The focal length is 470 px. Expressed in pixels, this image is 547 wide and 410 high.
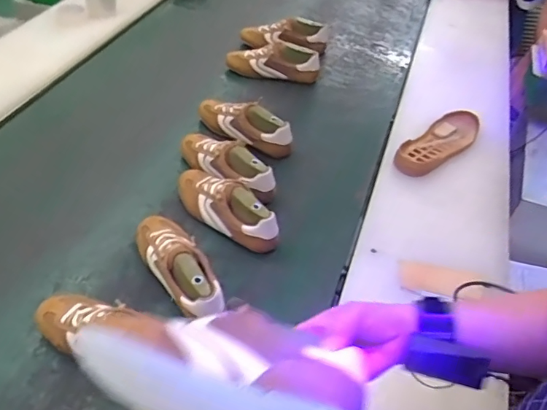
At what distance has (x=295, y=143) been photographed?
3.562 ft

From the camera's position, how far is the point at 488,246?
1.106 m

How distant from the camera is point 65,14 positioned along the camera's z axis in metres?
1.384

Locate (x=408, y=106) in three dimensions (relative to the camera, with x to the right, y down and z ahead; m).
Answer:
(0.353, -0.259, 1.226)

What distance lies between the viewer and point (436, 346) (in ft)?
1.347

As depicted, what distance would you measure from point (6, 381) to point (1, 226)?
16.97 inches

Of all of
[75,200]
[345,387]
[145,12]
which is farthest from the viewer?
[145,12]

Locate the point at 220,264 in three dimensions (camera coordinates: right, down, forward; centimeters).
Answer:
(-9.7, 10.9, 85.4)

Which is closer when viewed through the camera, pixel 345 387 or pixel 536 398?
pixel 536 398

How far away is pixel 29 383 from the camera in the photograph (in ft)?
2.225

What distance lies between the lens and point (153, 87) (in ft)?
4.732

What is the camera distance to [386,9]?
1.640m

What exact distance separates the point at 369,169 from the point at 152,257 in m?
0.569

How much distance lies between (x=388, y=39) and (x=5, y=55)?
110.9 centimetres

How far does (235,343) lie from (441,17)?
1.359 metres

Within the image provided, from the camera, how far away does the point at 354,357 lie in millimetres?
401

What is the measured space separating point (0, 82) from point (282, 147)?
78.6cm

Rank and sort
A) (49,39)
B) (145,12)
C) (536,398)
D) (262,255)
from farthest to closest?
(145,12), (49,39), (262,255), (536,398)

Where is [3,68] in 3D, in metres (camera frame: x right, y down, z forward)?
(-0.718, -0.361, 1.243)

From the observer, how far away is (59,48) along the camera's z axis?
1346 mm

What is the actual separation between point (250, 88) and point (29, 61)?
61.4cm

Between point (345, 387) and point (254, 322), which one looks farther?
point (254, 322)

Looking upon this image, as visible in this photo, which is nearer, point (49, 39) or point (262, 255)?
point (262, 255)
